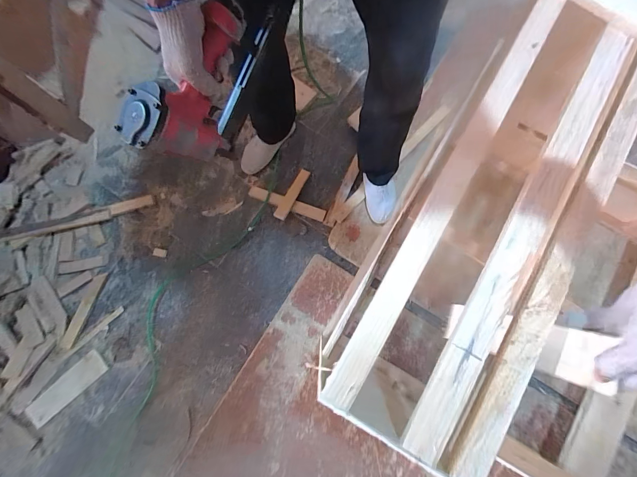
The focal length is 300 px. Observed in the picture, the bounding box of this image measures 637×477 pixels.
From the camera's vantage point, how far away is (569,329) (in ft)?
1.286

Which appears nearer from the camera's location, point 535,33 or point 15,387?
point 535,33

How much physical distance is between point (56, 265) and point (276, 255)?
2.212 feet

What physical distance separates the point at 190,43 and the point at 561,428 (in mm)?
1295

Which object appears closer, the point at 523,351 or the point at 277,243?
the point at 523,351

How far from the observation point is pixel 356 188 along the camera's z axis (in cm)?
103.6

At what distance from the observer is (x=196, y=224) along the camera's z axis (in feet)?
3.305

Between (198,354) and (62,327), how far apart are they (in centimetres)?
41.0

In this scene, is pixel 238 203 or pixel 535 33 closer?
pixel 535 33

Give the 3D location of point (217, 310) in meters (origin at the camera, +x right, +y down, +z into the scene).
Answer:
(-0.327, 0.231, 0.976)

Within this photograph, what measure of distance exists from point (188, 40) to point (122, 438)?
107.8cm

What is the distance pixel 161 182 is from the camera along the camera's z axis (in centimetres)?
101.2

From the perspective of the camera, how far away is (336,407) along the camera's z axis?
0.362 m

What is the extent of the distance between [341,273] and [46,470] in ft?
3.471

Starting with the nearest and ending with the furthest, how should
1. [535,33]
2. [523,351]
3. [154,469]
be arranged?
[523,351] → [535,33] → [154,469]

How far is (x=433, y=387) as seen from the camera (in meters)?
0.364

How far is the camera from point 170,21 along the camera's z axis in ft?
1.333

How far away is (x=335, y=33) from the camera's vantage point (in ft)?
3.820

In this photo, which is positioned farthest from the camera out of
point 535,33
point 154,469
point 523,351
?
point 154,469

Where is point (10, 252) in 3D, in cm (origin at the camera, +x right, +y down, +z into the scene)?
(-92.1, 4.0, 90.6)

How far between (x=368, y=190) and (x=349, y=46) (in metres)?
0.620

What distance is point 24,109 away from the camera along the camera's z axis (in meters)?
0.789

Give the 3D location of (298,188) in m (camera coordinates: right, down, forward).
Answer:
(-0.070, -0.172, 1.034)
